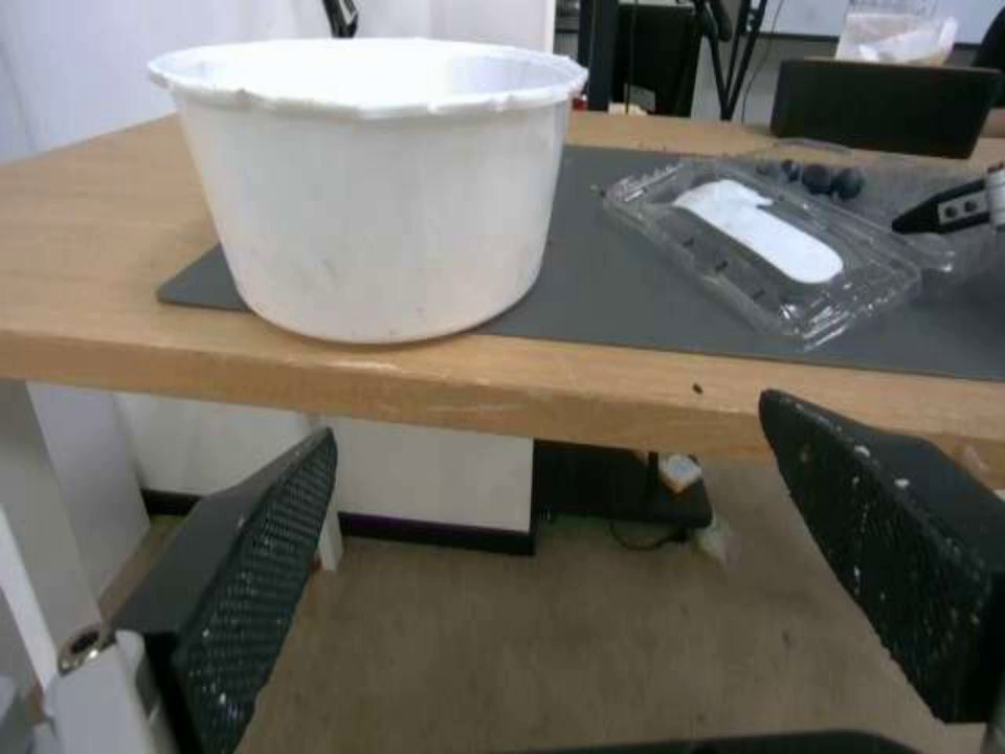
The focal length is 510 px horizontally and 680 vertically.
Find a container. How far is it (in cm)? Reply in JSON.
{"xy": [378, 174], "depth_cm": 20.0}
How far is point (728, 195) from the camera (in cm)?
35.5
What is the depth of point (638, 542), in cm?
121.3
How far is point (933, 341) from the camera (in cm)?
27.8
